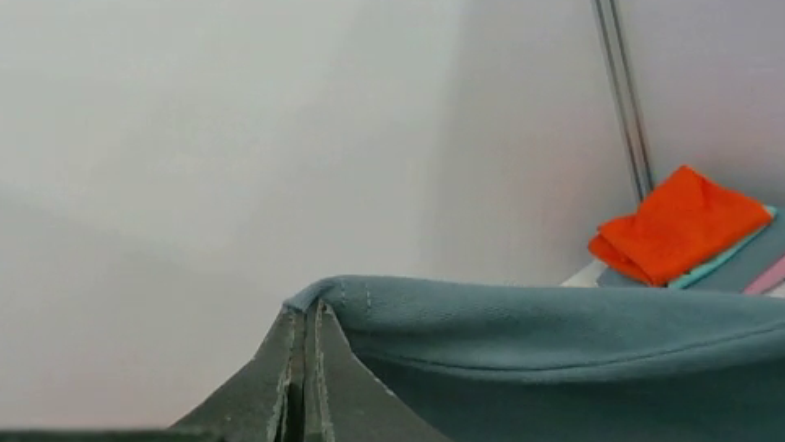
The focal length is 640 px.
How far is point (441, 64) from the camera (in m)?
0.977
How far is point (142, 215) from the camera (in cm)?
84.5
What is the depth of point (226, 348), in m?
0.935
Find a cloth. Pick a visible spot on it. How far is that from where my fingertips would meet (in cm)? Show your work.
Where the fingertips would meet: pixel (304, 317), depth ≈ 14.9 cm
Cloth: pixel (689, 218), depth ≈ 97.5 cm
Forward = object depth - fingertip depth = 97.5 - 14.9 = 82.6 cm
Right of the fingertips ≈ 58.6 cm
Down from the fingertips ≈ -4.8 cm
Straight-line distance = √(forward² + right² + down²) = √(82.6² + 58.6² + (-4.8)²) = 101.4 cm
